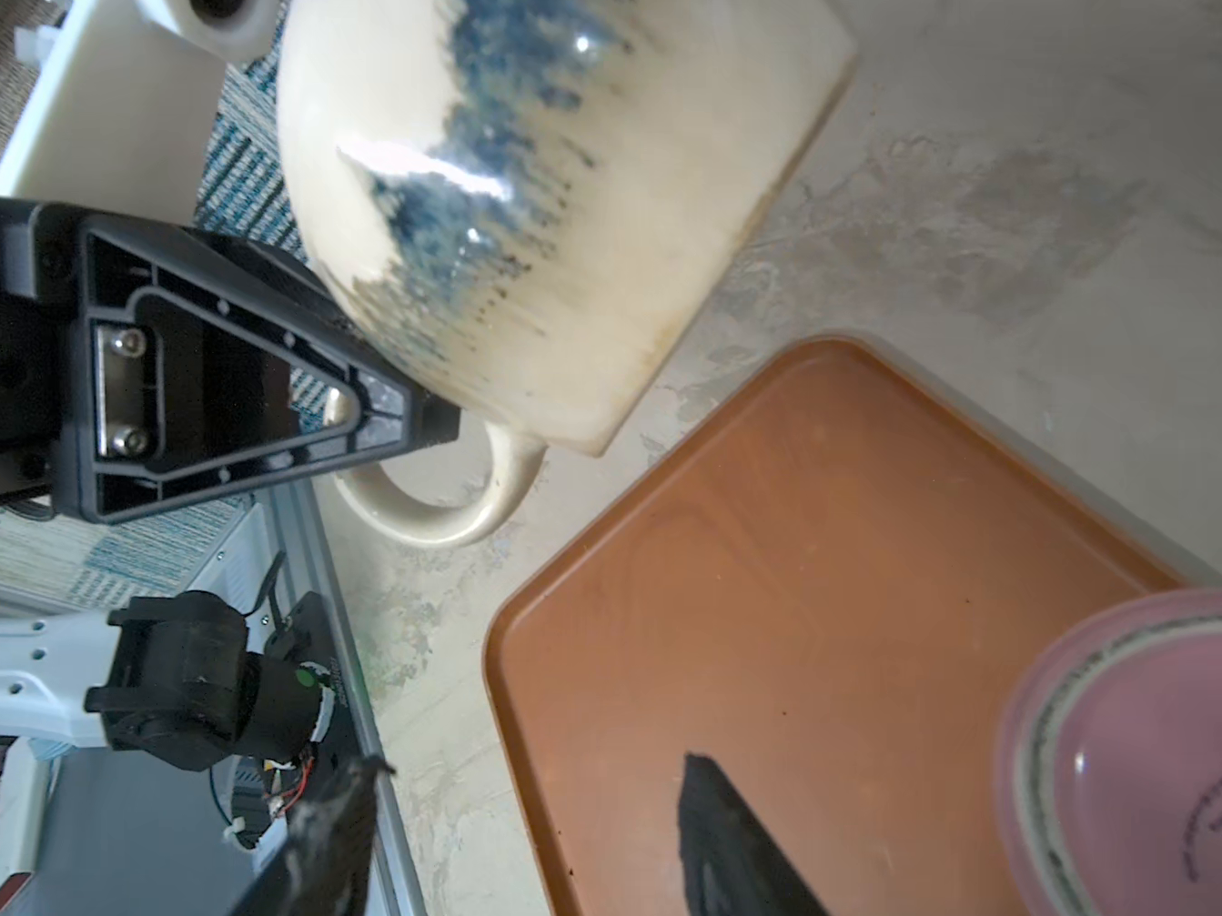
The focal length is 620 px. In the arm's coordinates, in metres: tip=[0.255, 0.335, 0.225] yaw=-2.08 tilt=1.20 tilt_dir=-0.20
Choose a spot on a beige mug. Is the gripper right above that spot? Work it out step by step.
Beige mug: at (559, 84)
Going straight down, the gripper lands at: (865, 868)
Error right in the image ≈ 0.045 m, after correcting for the viewing angle (in raw pixels, the point is left of the landing spot)
Error up in the image ≈ 0.071 m
Image right, in the arm's axes = (cos(yaw), sin(yaw)) = (cos(-2.08), sin(-2.08)) = (-0.487, -0.873)
Image up, in the arm's axes = (-sin(yaw), cos(yaw)) = (0.873, -0.487)
Move = error right × image right + error up × image up = 0.045 × (-0.487, -0.873) + 0.071 × (0.873, -0.487) = (0.040, -0.074) m
New position = tip + move = (0.255, 0.335) + (0.040, -0.074) = (0.295, 0.261) m
Length of the move = √(0.040² + (-0.074)²) = 0.084 m
Lined up (within 0.02 m)? 0.084 ≥ 0.02, so no
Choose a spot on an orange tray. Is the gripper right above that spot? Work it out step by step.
Orange tray: at (802, 610)
Going straight down, the gripper lands at: (865, 868)
Error right in the image ≈ 0.003 m
Error up in the image ≈ 0.092 m
Image right, in the arm's axes = (cos(yaw), sin(yaw)) = (cos(-2.08), sin(-2.08)) = (-0.487, -0.873)
Image up, in the arm's axes = (-sin(yaw), cos(yaw)) = (0.873, -0.487)
Move = error right × image right + error up × image up = 0.003 × (-0.487, -0.873) + 0.092 × (0.873, -0.487) = (0.079, -0.047) m
New position = tip + move = (0.255, 0.335) + (0.079, -0.047) = (0.334, 0.288) m
Length of the move = √(0.079² + (-0.047)²) = 0.092 m
Lined up (within 0.02 m)? 0.092 ≥ 0.02, so no
